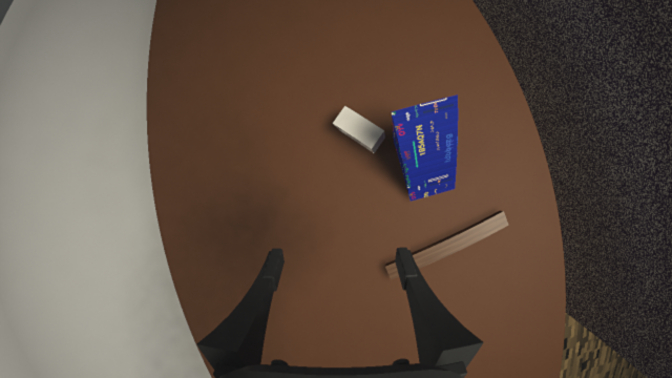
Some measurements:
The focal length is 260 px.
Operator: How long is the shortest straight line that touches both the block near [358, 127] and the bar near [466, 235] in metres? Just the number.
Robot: 0.141
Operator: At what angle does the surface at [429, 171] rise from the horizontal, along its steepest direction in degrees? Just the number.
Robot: 57
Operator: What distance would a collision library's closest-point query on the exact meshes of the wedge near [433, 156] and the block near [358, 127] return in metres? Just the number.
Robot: 0.012
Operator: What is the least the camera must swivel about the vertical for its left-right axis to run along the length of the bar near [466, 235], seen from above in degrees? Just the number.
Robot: 24
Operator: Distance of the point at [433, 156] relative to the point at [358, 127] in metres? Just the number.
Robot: 0.099
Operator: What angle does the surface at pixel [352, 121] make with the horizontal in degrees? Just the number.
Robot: 0
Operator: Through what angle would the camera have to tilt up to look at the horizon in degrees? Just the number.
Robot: 77
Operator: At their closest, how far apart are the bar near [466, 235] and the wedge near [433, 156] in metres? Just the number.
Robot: 0.053
